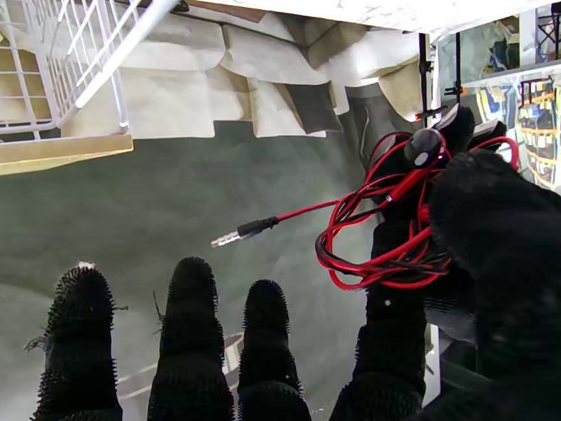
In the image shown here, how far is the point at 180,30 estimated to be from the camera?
75.9cm

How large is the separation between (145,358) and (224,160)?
0.44 metres

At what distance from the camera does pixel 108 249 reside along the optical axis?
0.63 meters

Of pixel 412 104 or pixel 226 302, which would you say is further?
pixel 412 104

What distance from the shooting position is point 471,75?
2.27m

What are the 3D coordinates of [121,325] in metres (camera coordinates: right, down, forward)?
(-0.292, 0.212, 0.635)

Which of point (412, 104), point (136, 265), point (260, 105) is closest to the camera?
point (136, 265)

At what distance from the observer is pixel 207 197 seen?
0.77 meters

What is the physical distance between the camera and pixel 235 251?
80.9 cm

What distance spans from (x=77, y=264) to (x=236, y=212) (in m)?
0.35

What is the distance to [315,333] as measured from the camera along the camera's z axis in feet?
3.20

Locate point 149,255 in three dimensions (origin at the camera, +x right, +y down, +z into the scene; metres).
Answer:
(-0.256, 0.088, 0.675)

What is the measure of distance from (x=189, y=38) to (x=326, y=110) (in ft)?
1.62

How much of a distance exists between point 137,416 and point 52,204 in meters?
0.42

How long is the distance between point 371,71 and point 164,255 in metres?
1.00

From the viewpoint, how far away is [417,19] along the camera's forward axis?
2.214 feet

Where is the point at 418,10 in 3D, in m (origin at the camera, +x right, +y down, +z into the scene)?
(0.236, -0.344, 0.623)

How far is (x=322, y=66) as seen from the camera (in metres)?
1.14

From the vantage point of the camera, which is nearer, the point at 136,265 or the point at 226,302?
the point at 136,265

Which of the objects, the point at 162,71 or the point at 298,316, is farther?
the point at 298,316

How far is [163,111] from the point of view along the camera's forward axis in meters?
0.72

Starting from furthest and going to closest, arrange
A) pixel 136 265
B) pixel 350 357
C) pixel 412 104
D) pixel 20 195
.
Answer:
pixel 412 104 > pixel 350 357 > pixel 136 265 > pixel 20 195

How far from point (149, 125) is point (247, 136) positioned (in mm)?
246
